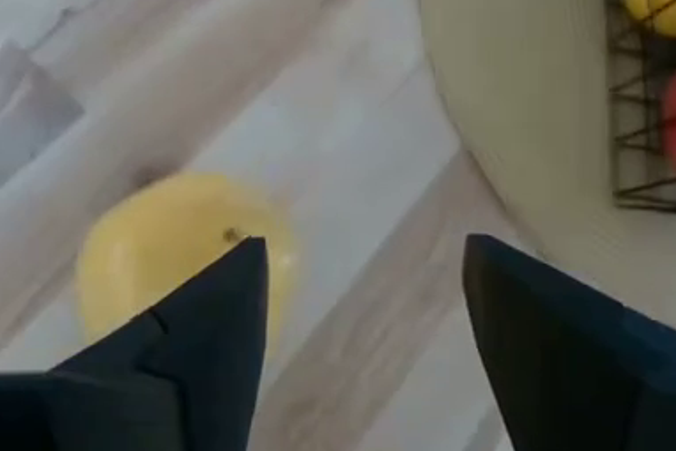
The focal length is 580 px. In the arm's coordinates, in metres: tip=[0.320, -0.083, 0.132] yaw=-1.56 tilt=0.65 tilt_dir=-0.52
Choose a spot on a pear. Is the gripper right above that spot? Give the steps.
Pear: at (169, 255)
Where the gripper would land: (219, 272)
Offset right in the image ≈ -0.026 m
Offset up in the image ≈ 0.004 m
Image right, in the arm's axes = (cos(yaw), sin(yaw)) = (cos(-1.56), sin(-1.56)) = (0.011, -1.000)
Image up, in the arm's axes = (-sin(yaw), cos(yaw)) = (1.000, 0.011)
Move = offset right * image right + offset up * image up = -0.026 * (0.011, -1.000) + 0.004 * (1.000, 0.011) = (0.004, 0.026) m
Goal = tip + move = (0.320, -0.083) + (0.004, 0.026) = (0.324, -0.057) m
Length of the move = sqrt(0.004^2 + 0.026^2) = 0.026 m
Lined up (within 0.02 m)? 0.026 >= 0.02, so no
